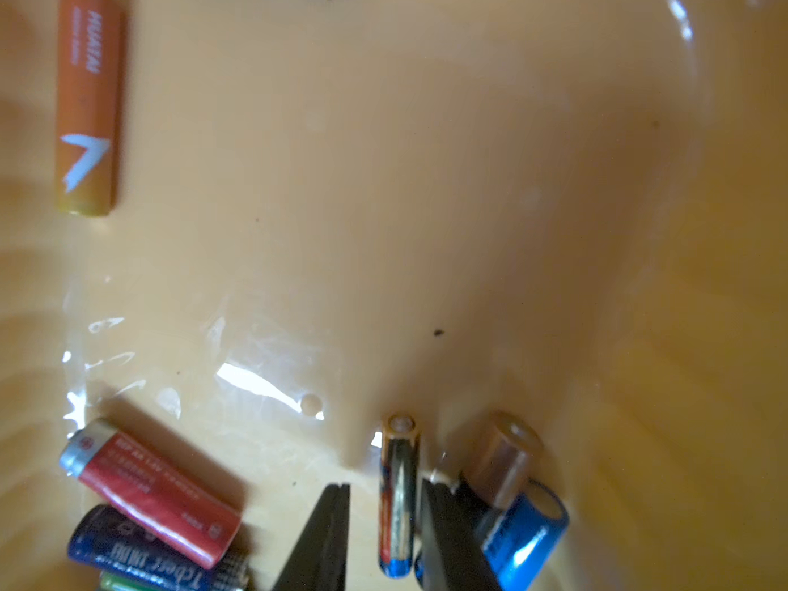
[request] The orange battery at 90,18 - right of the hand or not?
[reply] Nope
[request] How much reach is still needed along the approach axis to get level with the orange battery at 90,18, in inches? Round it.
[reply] Approximately 1 inch
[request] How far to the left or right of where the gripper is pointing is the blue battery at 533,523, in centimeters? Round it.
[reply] Right: 4 centimeters
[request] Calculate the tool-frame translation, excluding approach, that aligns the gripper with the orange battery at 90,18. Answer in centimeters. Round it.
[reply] Left: 6 centimeters, then up: 10 centimeters
